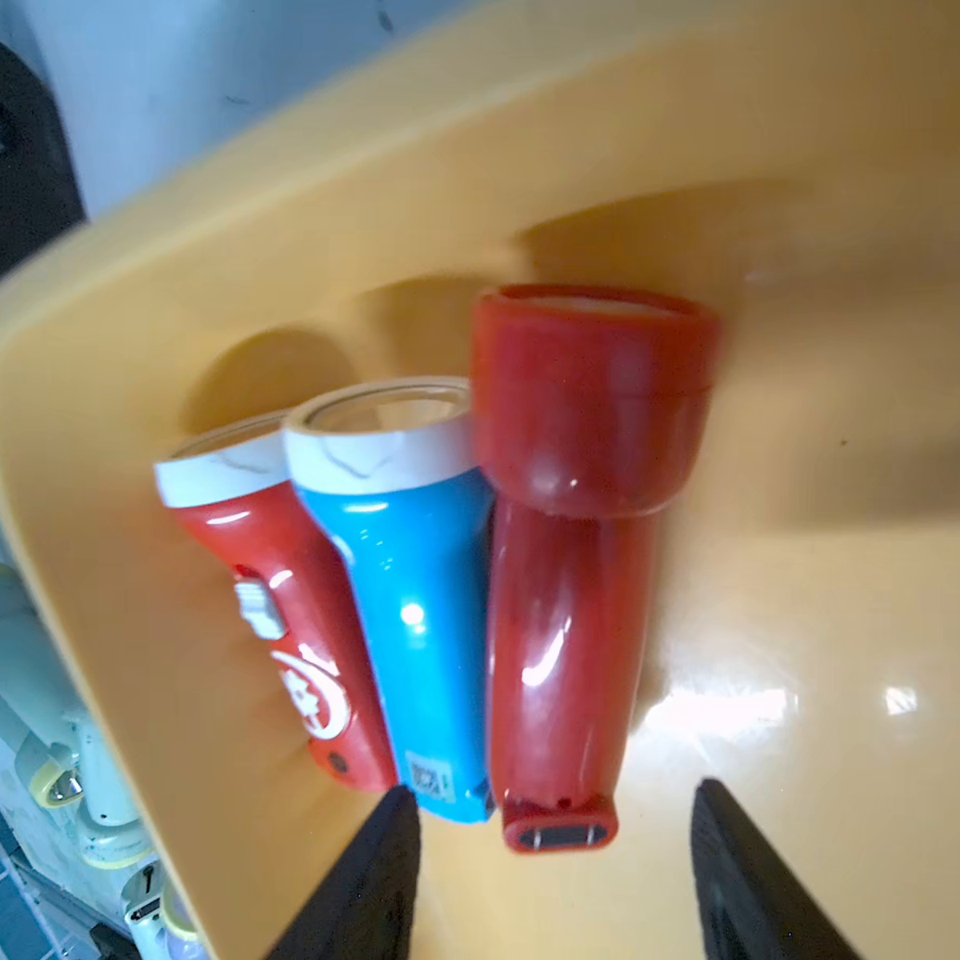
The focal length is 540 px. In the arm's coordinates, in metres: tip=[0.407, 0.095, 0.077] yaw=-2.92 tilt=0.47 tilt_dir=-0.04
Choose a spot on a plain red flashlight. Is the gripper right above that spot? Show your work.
Plain red flashlight: pixel (562, 582)
Going straight down, the gripper lands at: (597, 708)
Error right in the image ≈ -0.008 m
Error up in the image ≈ 0.029 m
Image right, in the arm's axes = (cos(yaw), sin(yaw)) = (cos(-2.92), sin(-2.92)) = (-0.976, -0.220)
Image up, in the arm's axes = (-sin(yaw), cos(yaw)) = (0.220, -0.976)
Move = error right × image right + error up × image up = -0.008 × (-0.976, -0.220) + 0.029 × (0.220, -0.976) = (0.014, -0.027) m
Target = tip + move = (0.407, 0.095) + (0.014, -0.027) = (0.421, 0.068) m
Length of the move = √(0.014² + (-0.027)²) = 0.030 m
Lined up (within 0.02 m)? 0.030 ≥ 0.02, so no
